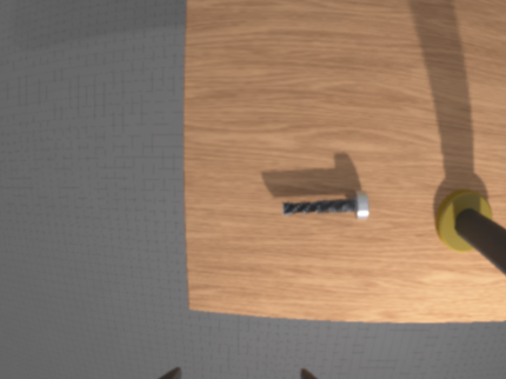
I need the distance between the fingertips and the bolt at pixel x=332, y=206.
(a) 31 cm (b) 57 cm (c) 102 cm
Answer:
(a)
How distant is the spot at pixel x=340, y=114 from the gripper fingertips?
(a) 18 cm (b) 36 cm (c) 74 cm (d) 149 cm
Answer:
(b)
How far does the camera sit from the spot at pixel x=350, y=10?
(a) 19 cm (b) 39 cm (c) 77 cm (d) 10 cm
Answer:
(b)
